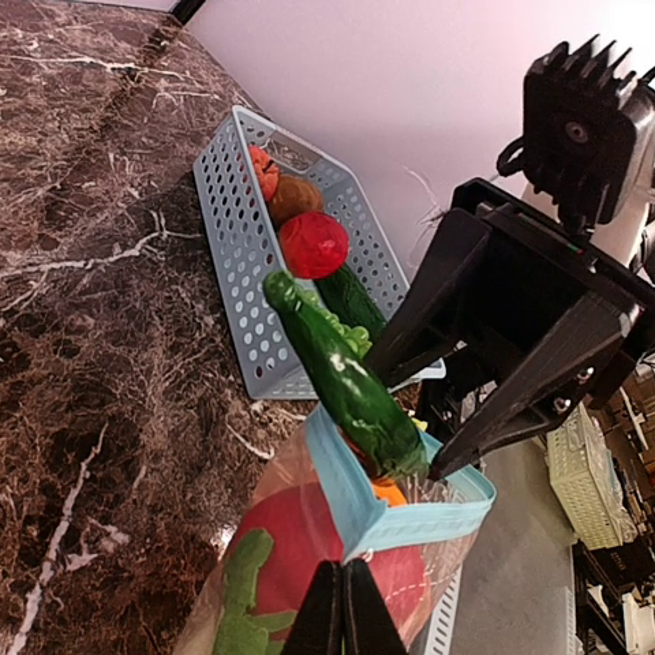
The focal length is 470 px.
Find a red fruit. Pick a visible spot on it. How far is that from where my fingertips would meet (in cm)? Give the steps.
Where the fingertips would meet: pixel (343, 577), depth ≈ 9.2 cm
Red fruit: pixel (314, 242), depth ≈ 45.6 cm
Ahead = object depth - fingertip depth = 45.6 - 9.2 = 36.4 cm
Right of the fingertips ≈ -2.0 cm
Down from the fingertips ≈ -14.0 cm
Distance = √(ahead² + right² + down²) = √(36.4² + (-2.0)² + (-14.0)²) = 39.1 cm
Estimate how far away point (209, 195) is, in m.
0.428
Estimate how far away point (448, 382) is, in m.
0.425
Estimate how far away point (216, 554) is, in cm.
27.0
